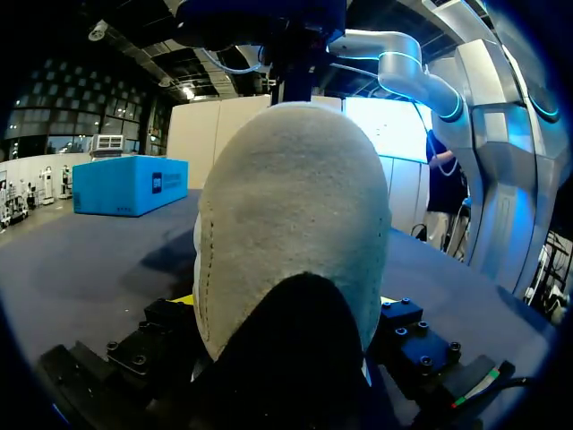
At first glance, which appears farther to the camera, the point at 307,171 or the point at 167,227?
the point at 167,227

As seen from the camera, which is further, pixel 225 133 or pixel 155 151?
pixel 155 151

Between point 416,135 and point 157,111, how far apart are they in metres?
6.877

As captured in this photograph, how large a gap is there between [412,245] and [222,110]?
8.544 ft

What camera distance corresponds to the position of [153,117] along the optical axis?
4.372m

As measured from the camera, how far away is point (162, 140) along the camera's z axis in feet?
15.546

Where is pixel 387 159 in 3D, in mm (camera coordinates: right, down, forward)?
(1356, -788, 2162)

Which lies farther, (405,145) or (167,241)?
(405,145)

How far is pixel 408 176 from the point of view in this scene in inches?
82.08

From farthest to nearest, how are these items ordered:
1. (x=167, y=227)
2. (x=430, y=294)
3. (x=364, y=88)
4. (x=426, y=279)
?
(x=364, y=88), (x=167, y=227), (x=426, y=279), (x=430, y=294)

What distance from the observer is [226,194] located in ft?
0.200

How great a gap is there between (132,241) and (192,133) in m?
2.566

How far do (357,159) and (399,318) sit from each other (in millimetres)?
70

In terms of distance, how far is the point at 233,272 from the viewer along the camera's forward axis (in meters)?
0.057

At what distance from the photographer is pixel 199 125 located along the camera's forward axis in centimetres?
218.8

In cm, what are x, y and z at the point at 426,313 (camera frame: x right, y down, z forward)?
(13.2, 8.8, 12.3)

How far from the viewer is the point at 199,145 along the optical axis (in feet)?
7.404

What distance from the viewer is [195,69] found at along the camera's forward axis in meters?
3.665

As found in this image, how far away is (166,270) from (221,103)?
2631 millimetres

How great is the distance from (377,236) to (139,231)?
0.351m

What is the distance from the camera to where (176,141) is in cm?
222.6

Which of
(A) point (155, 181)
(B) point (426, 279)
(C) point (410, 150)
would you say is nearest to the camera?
(B) point (426, 279)

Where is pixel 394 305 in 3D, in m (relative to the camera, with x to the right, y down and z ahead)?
(0.055, 0.043, 0.076)
